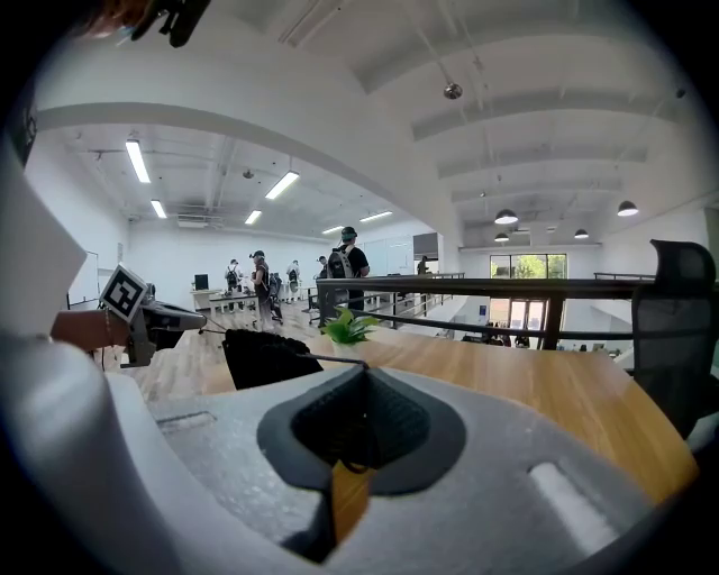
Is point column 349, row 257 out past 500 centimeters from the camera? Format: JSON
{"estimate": false}
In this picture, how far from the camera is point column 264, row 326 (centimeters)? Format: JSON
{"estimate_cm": 293.9}
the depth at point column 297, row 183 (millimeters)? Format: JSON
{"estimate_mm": 3783}
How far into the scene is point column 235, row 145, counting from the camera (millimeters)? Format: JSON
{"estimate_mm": 2045}
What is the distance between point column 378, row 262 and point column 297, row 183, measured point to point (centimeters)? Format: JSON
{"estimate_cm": 319.7}
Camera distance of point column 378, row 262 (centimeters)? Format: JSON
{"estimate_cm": 526.7}
